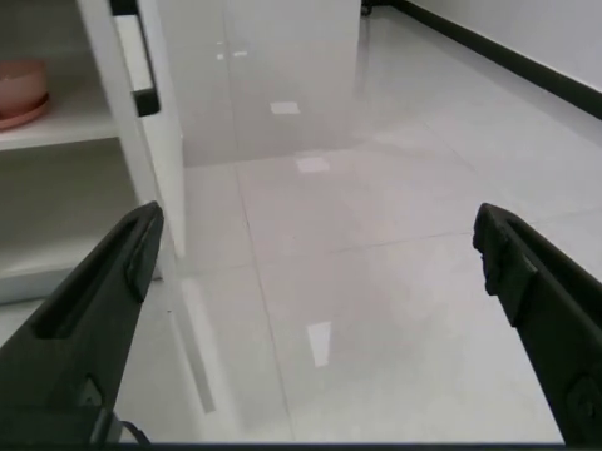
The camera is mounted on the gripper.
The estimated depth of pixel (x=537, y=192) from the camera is 1175 millimetres.
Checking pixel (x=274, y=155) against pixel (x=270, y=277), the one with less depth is pixel (x=270, y=277).
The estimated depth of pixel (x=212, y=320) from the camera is 860 millimetres.
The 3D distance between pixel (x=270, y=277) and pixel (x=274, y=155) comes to 616 millimetres.
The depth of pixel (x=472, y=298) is 902 millimetres.
